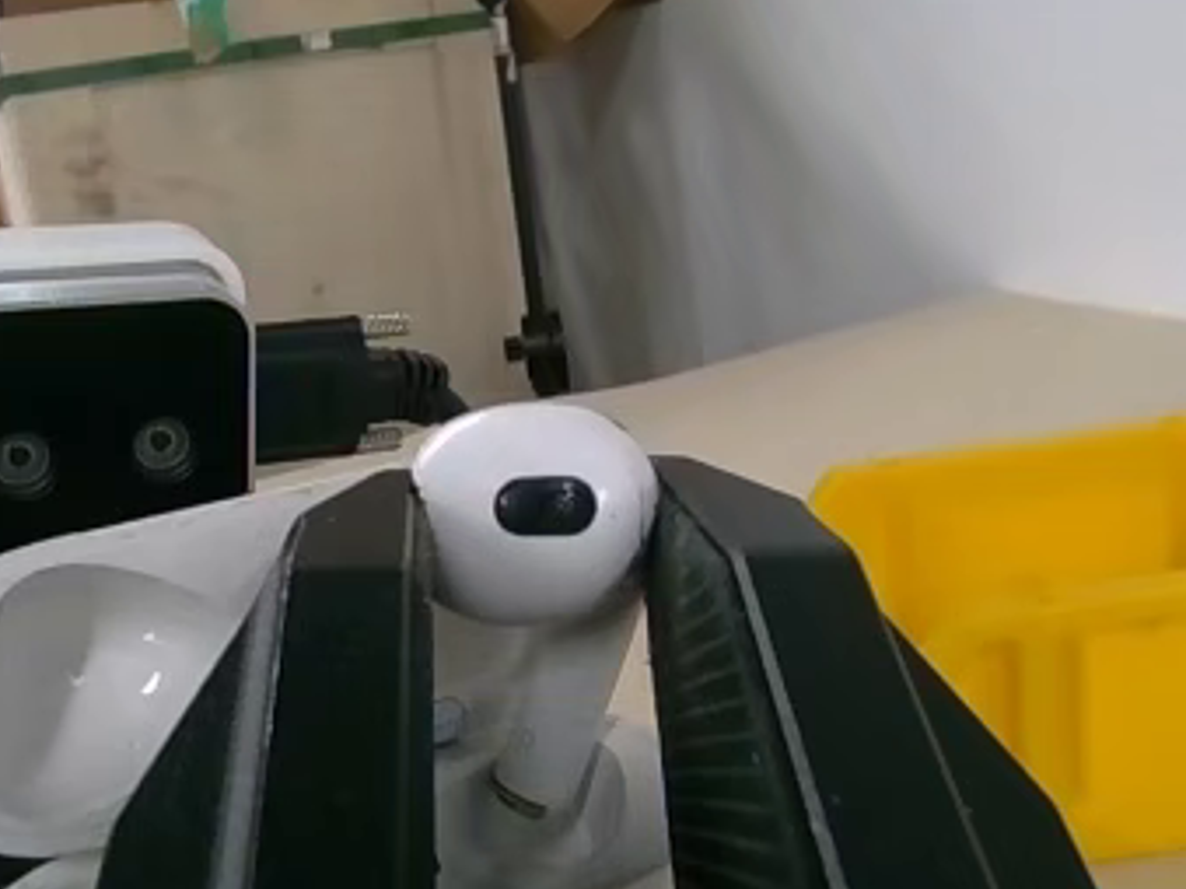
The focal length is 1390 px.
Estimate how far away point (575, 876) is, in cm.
10.1
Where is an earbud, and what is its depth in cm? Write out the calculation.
Location: (533, 526)
Edge pixels: (521, 407), (588, 772)
Size in pixels = √((588 - 521)² + (772 - 407)²) = 371 px
Actual size ≈ 2.7 cm
Distance = focal length × actual size / size in pixels = 1390 × 2.7 / 371 = 10.1 cm
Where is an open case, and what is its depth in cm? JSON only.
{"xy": [78, 691], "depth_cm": 11.4}
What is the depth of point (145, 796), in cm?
6.6
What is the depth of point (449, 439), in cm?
9.7
